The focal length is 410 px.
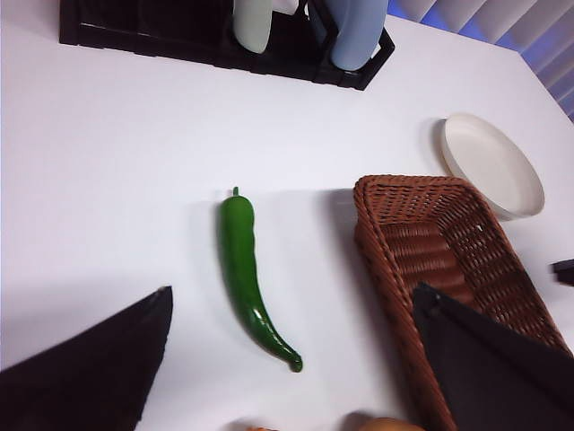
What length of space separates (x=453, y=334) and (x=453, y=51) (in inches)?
36.76

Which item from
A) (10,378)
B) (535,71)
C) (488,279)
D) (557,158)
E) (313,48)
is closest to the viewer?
(10,378)

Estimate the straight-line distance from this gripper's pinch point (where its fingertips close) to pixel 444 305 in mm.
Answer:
53

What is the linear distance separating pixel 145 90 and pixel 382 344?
1.167 feet

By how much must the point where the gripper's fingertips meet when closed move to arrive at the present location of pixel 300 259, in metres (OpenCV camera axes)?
(0.006, 0.017, 0.273)

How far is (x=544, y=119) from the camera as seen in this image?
90.9 centimetres

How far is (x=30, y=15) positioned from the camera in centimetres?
41.8

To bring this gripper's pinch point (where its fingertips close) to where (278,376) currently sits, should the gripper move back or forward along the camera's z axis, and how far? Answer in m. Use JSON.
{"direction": "back", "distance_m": 0.035}

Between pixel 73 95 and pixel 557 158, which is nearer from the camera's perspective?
pixel 73 95

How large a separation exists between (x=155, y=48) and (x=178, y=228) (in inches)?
8.93

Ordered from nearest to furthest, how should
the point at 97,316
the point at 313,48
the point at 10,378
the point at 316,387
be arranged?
the point at 10,378 < the point at 316,387 < the point at 97,316 < the point at 313,48

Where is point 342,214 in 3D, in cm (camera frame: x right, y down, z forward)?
(5.5, -0.2, 46.5)

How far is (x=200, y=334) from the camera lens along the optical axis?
324 mm

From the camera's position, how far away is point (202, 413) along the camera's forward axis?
52 mm

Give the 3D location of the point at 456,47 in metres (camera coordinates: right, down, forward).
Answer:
(0.358, -0.373, 0.904)

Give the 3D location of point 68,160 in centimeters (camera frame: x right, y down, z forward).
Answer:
(-19.4, -4.8, 35.3)

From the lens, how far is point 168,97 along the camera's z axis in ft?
1.457

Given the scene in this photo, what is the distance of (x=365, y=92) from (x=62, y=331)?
20.50 inches

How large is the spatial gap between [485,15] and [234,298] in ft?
3.193

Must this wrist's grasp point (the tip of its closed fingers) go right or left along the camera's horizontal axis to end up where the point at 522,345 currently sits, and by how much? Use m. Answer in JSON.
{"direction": "right", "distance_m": 0.041}

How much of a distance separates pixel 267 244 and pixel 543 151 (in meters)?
0.685

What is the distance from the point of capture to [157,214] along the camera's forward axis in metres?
0.364

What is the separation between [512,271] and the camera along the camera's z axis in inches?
16.42

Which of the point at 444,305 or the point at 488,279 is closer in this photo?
the point at 444,305

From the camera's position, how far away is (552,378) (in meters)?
0.062

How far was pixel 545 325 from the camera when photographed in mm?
379
